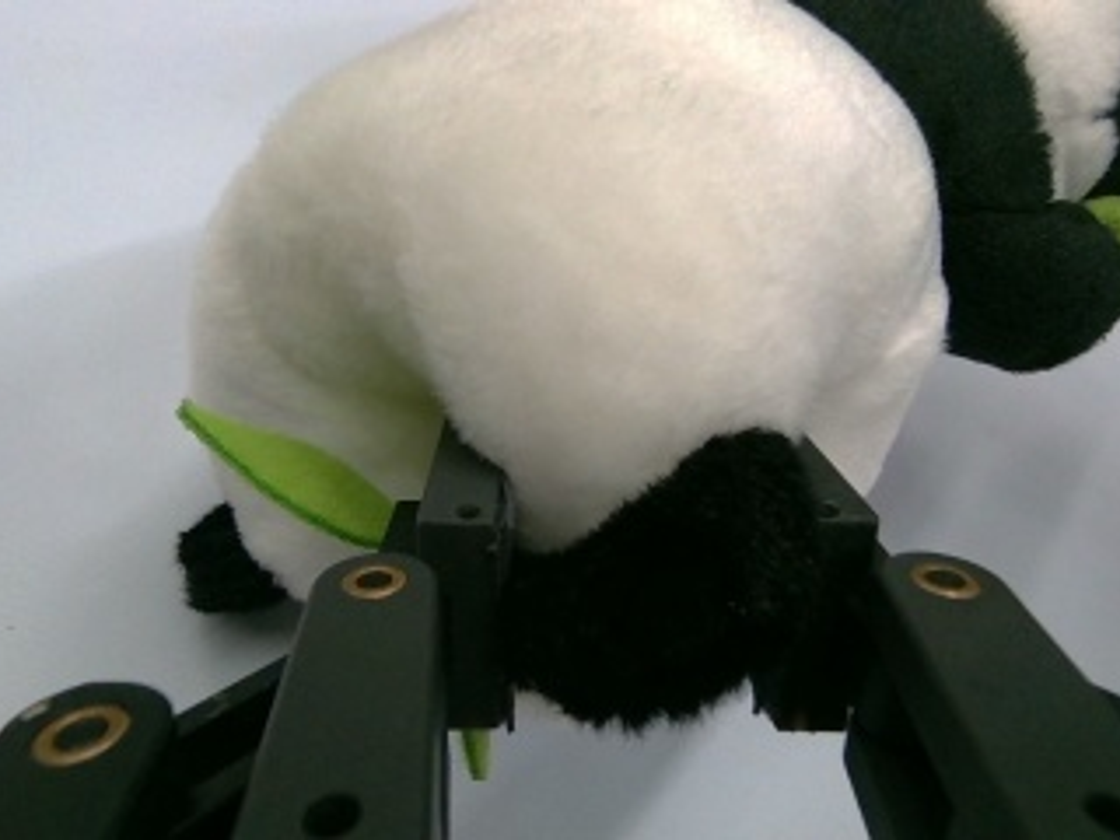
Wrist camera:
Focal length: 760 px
Measured from the camera, the green felt leaf near (x=302, y=477) is 11.0 centimetres away.
The actual length of the black ear near (x=645, y=614) is close to 3.7 centimetres.
Measured across, the black ear near (x=645, y=614) comes to 2.2 centimetres.
The panda is at a depth of 9.5 centimetres.
